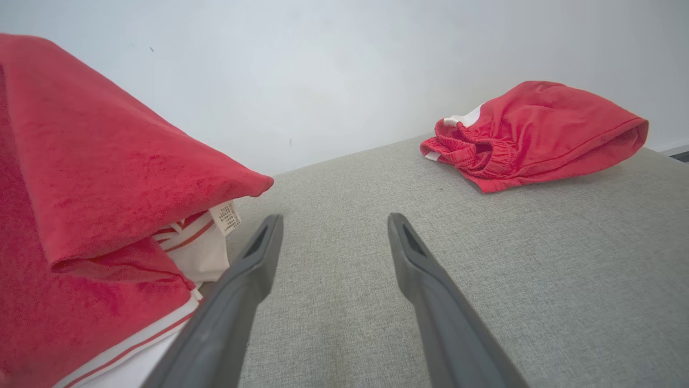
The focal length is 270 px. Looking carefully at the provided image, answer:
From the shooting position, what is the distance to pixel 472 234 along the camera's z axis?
0.700 ft

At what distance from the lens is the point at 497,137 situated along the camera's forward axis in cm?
27.5

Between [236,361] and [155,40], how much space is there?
23.19 inches

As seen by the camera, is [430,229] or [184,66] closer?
[430,229]

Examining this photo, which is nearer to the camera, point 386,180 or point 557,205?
point 557,205

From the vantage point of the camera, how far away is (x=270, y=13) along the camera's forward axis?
44.7 centimetres

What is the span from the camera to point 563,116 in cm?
24.5

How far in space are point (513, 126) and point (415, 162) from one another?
111 mm

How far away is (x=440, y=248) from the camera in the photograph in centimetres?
21.0

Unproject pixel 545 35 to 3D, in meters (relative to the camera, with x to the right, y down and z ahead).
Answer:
(0.385, -0.305, 0.486)

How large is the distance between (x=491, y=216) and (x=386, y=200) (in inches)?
3.87

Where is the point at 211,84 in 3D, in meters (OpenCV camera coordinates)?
(-0.253, -0.208, 0.495)

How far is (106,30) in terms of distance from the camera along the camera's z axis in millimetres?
439

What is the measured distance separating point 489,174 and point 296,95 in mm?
396

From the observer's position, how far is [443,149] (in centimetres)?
29.6

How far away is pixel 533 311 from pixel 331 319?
5.02 inches

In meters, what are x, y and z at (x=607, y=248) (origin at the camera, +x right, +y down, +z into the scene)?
(0.186, 0.038, 0.177)

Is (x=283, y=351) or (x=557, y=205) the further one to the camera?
(x=557, y=205)

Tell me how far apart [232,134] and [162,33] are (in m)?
0.207

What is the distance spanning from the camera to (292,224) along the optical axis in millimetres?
279

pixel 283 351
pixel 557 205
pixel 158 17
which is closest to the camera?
pixel 283 351

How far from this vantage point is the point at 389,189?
291mm

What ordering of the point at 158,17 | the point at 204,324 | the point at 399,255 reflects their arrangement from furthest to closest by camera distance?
the point at 158,17 → the point at 399,255 → the point at 204,324
